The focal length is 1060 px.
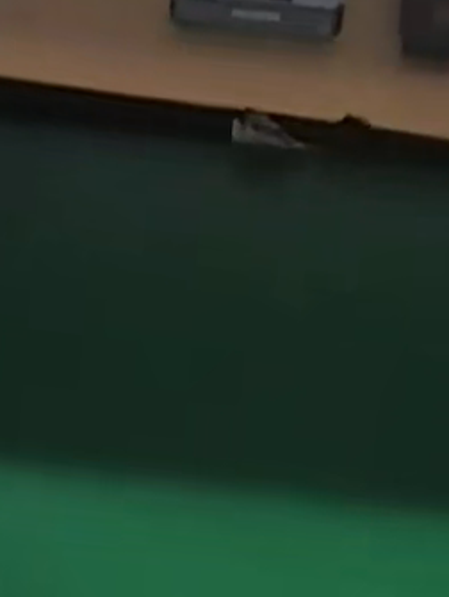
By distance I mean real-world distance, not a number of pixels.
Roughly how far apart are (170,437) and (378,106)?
0.231 metres

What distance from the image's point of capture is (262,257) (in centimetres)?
61.1

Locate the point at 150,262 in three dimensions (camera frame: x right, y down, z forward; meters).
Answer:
(-0.040, -0.019, 0.581)

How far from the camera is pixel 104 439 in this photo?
1.882 feet

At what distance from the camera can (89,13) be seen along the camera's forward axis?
1.574 ft

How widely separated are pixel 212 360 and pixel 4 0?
0.732 feet

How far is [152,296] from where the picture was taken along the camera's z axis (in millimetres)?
584

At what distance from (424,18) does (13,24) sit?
17.8 centimetres

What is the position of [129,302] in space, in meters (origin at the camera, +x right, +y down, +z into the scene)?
(-0.052, 0.003, 0.579)

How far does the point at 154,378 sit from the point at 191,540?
21.5 centimetres

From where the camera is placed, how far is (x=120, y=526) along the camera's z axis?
1.210ft

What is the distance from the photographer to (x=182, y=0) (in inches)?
18.74

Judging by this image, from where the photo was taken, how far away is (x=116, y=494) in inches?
14.63

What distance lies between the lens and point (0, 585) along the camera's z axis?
0.342 metres

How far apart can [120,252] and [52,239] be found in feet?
0.126

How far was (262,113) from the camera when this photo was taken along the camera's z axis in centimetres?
43.2

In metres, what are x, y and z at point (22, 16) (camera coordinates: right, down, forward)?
(-0.087, -0.120, 0.470)
